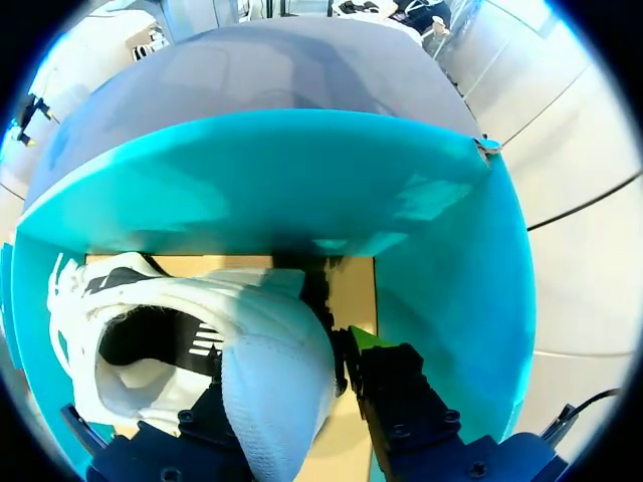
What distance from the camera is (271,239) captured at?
4.78 inches

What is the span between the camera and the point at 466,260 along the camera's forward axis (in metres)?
0.064

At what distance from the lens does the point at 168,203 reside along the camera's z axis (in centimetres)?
6.9

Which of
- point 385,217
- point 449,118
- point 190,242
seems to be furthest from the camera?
point 449,118

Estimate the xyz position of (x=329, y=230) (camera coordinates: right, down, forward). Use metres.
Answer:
(0.005, -0.008, 0.108)

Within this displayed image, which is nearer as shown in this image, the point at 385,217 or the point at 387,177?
the point at 387,177

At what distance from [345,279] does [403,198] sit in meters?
0.108

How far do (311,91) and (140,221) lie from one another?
0.827 ft

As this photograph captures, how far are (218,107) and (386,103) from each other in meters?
0.223

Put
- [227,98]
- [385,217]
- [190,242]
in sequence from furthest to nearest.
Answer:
[227,98] > [190,242] > [385,217]

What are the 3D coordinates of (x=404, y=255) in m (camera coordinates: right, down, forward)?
(0.050, 0.006, 0.120)

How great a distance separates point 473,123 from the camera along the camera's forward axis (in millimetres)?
249

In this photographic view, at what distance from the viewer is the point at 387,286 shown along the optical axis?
0.146 m

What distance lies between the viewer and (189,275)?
160 millimetres

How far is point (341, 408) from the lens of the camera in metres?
0.144

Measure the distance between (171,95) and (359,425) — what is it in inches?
19.90

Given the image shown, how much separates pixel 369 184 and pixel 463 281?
5.1 centimetres

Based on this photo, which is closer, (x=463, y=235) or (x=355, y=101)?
(x=463, y=235)

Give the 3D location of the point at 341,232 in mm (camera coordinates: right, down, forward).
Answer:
(11, -7, 113)

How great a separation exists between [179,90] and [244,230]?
336 millimetres

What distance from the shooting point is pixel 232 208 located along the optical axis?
0.079 m

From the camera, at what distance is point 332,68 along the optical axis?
0.802ft

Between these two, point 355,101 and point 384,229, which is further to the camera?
point 355,101
